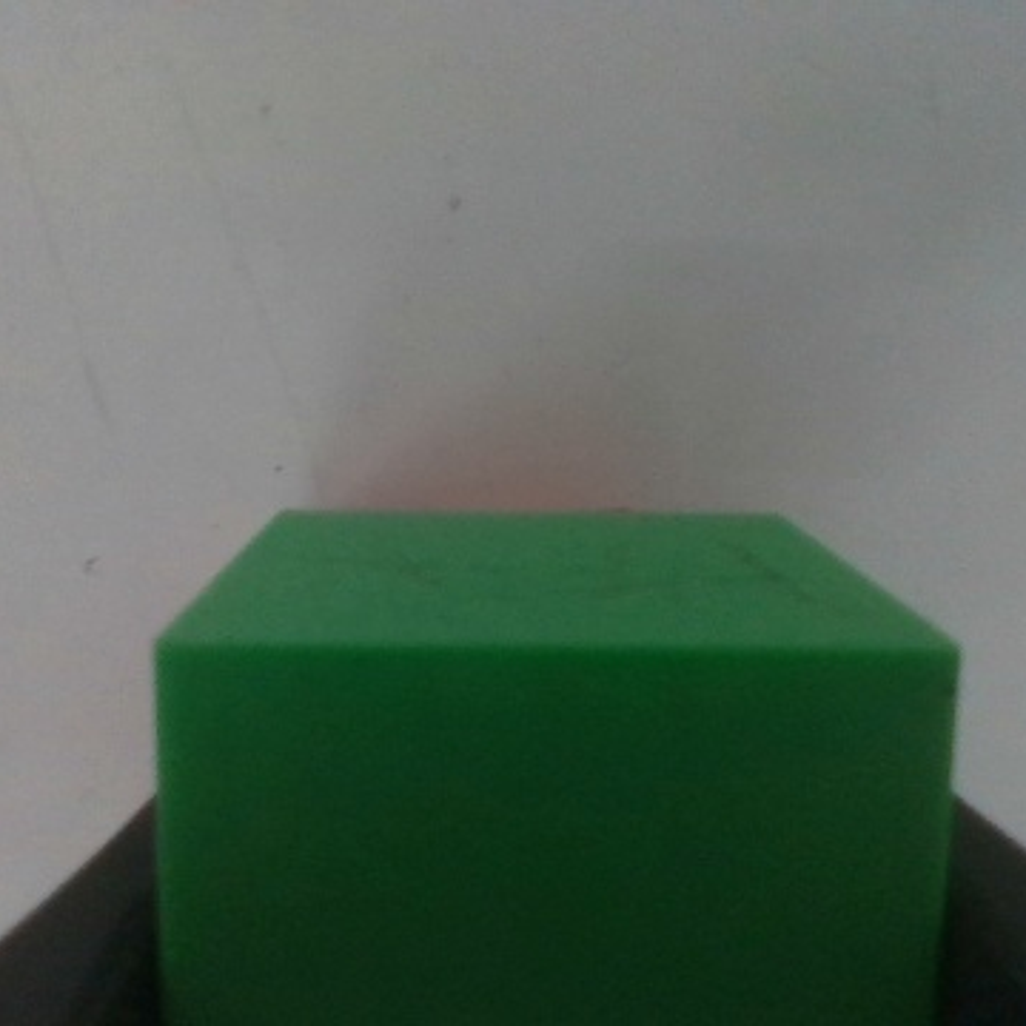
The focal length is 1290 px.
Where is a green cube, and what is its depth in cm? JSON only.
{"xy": [554, 739], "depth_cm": 9.1}
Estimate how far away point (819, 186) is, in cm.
18.8
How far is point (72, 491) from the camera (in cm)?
18.5
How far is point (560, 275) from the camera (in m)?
0.187
